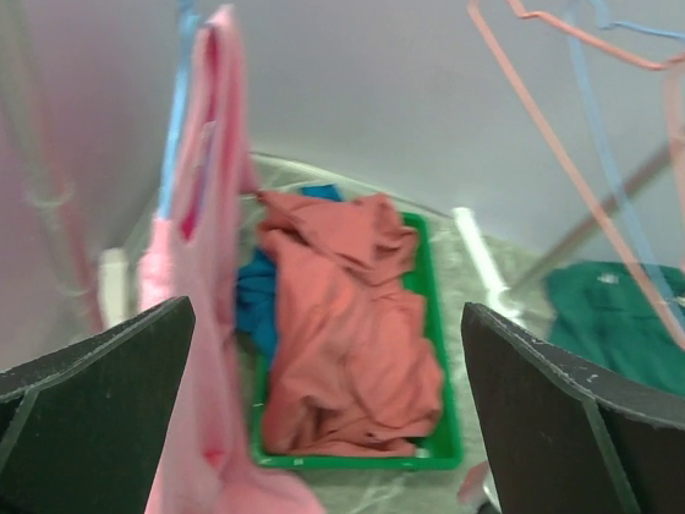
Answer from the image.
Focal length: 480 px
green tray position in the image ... 348,459
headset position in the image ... Headset not found.
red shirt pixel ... 335,324
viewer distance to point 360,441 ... 20.9 inches.
